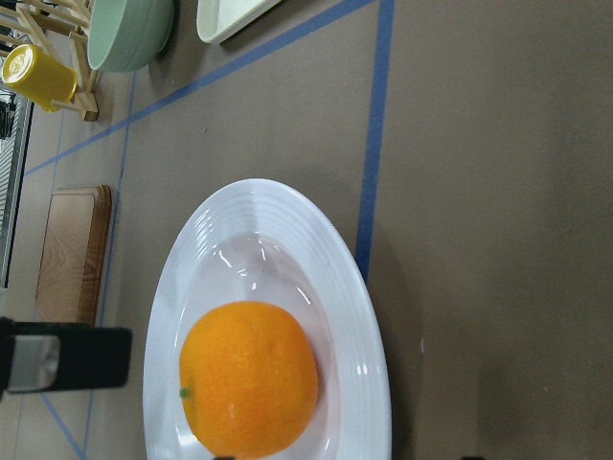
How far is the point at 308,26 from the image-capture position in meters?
0.279

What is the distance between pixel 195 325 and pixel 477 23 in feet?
0.614

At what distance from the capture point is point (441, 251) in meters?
0.187

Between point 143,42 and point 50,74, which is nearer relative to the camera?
point 143,42

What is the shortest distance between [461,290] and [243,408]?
0.102 metres

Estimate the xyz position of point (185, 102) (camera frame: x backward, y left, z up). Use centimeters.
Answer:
(-41.1, 11.3, 11.8)

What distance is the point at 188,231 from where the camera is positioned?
0.293 metres

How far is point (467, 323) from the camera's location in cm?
17.4

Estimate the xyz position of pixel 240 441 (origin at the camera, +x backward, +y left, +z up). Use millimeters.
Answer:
(-186, 28, -90)

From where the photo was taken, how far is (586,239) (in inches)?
5.77

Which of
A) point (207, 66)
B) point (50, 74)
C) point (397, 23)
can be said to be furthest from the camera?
point (50, 74)

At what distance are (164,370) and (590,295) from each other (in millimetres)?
260

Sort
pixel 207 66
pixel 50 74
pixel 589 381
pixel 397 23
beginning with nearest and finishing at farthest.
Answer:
pixel 589 381, pixel 397 23, pixel 207 66, pixel 50 74

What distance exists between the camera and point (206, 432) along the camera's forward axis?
19.1 centimetres

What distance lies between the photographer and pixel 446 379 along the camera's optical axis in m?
0.178

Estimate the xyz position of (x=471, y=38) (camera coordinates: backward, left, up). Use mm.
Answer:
(-189, -71, 81)

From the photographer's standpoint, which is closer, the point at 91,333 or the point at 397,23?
the point at 91,333

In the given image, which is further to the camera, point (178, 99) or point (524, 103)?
point (178, 99)

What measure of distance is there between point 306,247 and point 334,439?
3.46 inches

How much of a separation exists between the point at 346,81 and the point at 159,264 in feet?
0.846

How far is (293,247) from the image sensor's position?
0.213 m

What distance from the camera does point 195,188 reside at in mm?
372

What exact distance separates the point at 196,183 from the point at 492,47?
0.258 meters
